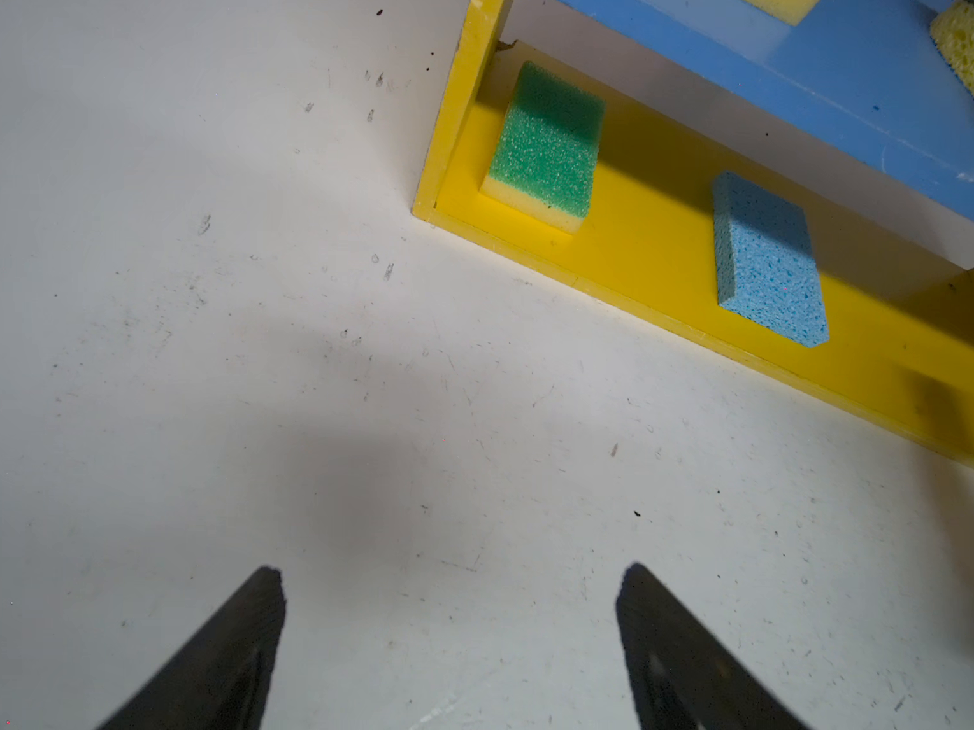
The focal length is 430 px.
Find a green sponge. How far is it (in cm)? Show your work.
Position in the image: (546, 146)
Edges: (501, 131), (596, 162)
Size in pixels = √((596 - 501)² + (162 - 131)²) = 100 px
Real size ≈ 6.7 cm
Depth = focal length · real size / size in pixels = 430 · 6.7 / 100 = 28.8 cm
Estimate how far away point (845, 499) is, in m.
0.271
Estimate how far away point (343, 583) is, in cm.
18.0
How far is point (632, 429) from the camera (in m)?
0.249
